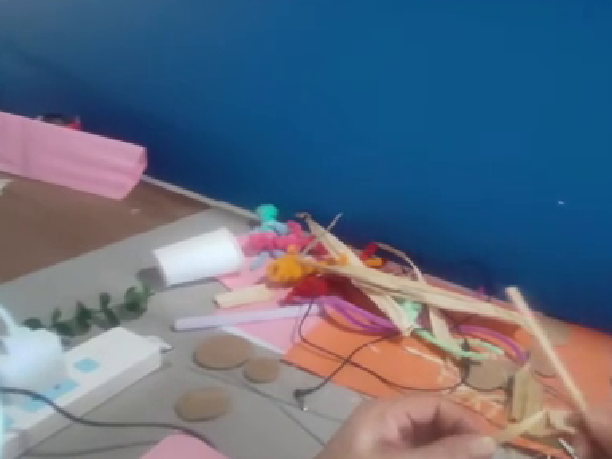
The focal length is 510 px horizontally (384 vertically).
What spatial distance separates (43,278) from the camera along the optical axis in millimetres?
589

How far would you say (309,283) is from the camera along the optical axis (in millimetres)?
580

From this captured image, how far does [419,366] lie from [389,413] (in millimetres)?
193

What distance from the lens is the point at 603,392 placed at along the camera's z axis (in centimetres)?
46.1

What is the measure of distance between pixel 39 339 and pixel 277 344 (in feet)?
0.618

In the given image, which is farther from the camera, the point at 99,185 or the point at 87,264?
the point at 99,185

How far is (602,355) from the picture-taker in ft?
1.646

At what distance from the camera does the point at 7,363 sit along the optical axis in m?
0.407

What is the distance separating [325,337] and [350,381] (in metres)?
0.065

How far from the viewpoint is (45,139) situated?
2.636 feet

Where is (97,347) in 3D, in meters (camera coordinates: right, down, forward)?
(-0.161, 0.125, 0.486)

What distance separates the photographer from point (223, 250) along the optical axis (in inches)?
23.33

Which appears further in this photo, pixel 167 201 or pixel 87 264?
pixel 167 201

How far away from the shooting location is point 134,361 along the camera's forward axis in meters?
0.468

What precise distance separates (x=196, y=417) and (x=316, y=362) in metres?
0.110

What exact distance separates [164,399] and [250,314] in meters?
0.127

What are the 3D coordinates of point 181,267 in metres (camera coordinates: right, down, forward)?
(-0.122, 0.051, 0.588)

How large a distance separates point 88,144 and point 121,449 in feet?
1.808

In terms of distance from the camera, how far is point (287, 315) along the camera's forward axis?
0.554m

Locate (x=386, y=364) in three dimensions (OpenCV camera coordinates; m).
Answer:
(0.080, 0.170, 0.494)
